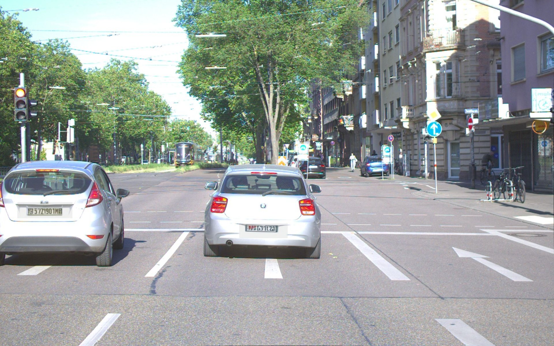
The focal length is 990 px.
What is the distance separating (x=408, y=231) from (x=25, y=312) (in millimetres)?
12645

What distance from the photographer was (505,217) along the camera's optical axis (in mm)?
26636

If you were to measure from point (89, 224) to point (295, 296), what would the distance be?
3312 mm

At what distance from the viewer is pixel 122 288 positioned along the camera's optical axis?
11.5 meters

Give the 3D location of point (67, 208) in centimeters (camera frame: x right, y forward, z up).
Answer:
(-275, 1307, -52)

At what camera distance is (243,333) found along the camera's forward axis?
8.62 meters

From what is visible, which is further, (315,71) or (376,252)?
(315,71)

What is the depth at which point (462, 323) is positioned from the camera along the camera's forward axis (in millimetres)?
9442

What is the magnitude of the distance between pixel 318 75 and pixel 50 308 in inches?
2555

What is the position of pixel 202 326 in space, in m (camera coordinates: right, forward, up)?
(-0.66, 9.05, -1.43)

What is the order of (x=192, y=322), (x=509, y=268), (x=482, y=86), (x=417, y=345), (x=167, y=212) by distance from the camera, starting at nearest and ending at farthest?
(x=417, y=345) → (x=192, y=322) → (x=509, y=268) → (x=167, y=212) → (x=482, y=86)

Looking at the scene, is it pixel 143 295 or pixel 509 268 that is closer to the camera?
pixel 143 295

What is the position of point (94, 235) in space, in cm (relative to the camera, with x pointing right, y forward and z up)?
(-237, 1297, -86)

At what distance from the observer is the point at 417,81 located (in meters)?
69.4

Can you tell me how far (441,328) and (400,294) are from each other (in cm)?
229

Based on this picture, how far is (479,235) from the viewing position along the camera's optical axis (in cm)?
2017

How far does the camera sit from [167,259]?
14.7 meters

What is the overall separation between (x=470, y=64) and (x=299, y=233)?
4609 cm

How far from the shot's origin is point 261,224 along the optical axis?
1432 cm

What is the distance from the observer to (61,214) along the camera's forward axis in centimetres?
1312

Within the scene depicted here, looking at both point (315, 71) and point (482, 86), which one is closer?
point (482, 86)

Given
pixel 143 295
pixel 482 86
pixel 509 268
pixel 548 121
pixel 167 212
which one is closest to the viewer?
pixel 143 295

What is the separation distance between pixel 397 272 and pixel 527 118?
24.3 m
